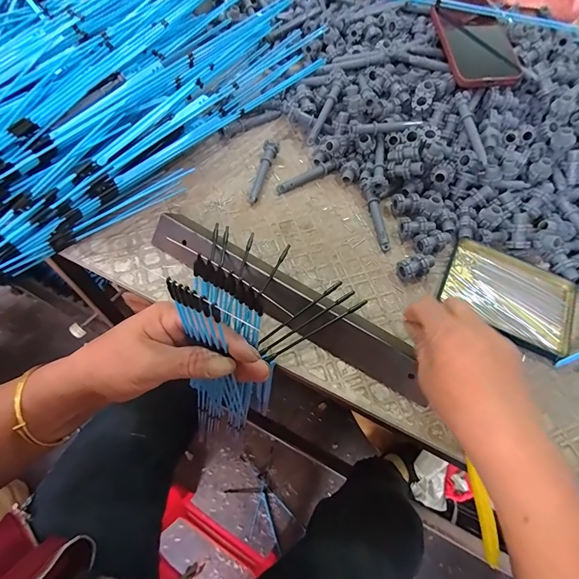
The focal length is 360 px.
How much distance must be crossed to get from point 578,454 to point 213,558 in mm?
887

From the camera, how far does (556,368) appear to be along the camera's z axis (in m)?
0.342

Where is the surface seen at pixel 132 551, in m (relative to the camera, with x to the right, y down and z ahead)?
(-0.193, 0.320, 0.440)

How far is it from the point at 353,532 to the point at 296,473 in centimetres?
60.3

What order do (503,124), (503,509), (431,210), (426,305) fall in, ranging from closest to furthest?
(503,509) < (426,305) < (431,210) < (503,124)

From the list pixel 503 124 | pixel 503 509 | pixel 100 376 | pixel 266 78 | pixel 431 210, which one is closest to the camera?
pixel 503 509

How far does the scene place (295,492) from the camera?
955 mm

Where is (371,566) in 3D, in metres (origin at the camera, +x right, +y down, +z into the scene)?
(0.093, 0.313, 0.405)

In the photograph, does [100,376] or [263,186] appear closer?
[100,376]

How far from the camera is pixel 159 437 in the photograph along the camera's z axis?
1.548ft

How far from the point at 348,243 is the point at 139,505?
0.414m

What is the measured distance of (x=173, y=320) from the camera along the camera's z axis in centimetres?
25.4

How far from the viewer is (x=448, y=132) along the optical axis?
1.448 feet

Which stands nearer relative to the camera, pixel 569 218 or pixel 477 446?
pixel 477 446

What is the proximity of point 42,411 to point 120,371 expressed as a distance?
72 mm

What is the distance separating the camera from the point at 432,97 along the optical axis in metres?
0.442

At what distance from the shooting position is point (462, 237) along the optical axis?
0.399 meters

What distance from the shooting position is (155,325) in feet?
0.825

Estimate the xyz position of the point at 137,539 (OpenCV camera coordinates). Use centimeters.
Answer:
(-18.9, 31.1, 44.7)

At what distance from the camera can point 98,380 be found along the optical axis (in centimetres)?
24.6

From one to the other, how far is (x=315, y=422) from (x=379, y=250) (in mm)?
805

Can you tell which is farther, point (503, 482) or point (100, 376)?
point (100, 376)

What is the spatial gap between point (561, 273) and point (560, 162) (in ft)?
0.476
